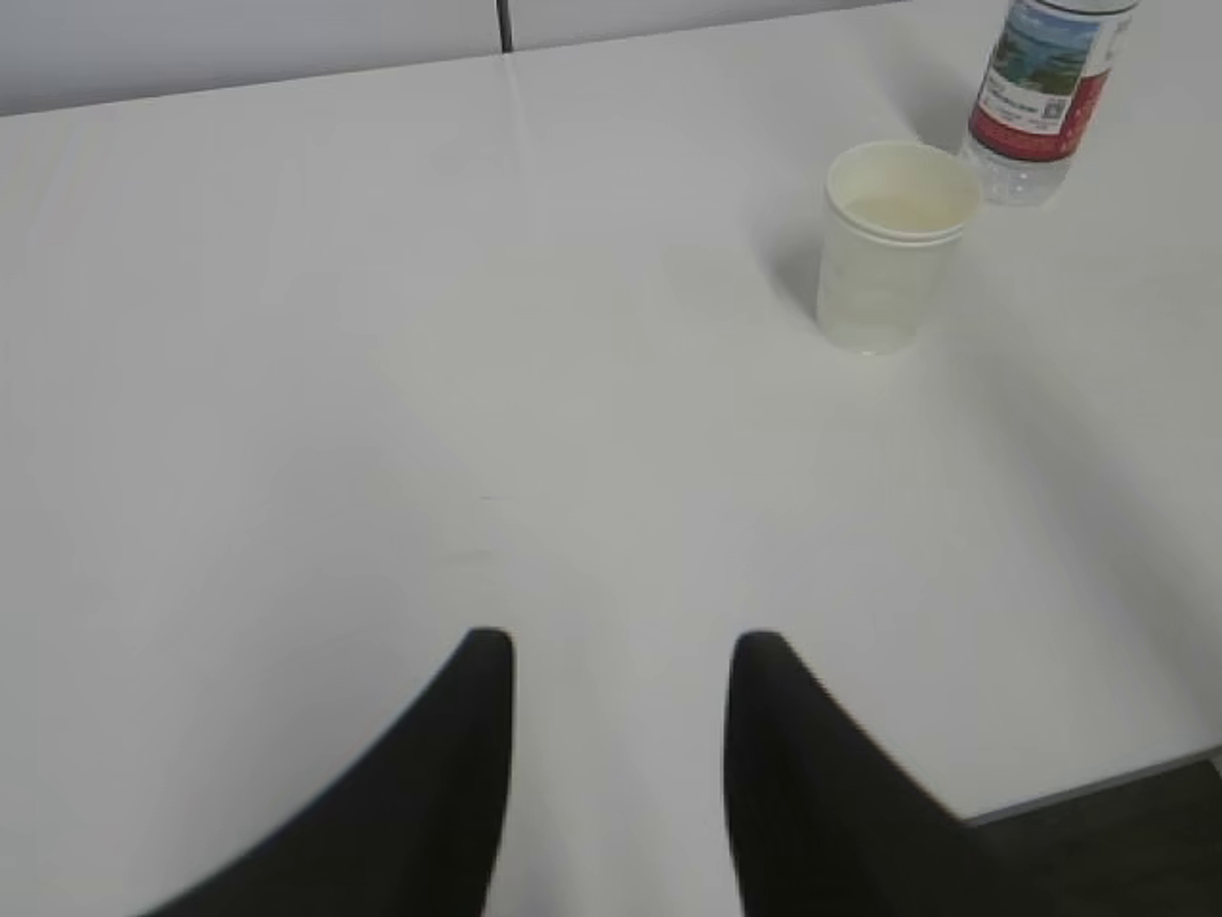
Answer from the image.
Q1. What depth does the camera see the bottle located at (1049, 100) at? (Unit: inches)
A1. The camera is 19.9 in from the bottle located at (1049, 100).

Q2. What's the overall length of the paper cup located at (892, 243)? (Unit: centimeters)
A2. 10.3 cm.

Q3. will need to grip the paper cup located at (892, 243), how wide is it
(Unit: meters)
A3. 0.060 m or so.

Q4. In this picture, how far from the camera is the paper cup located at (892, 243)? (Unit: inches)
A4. Approximately 16.6 in.

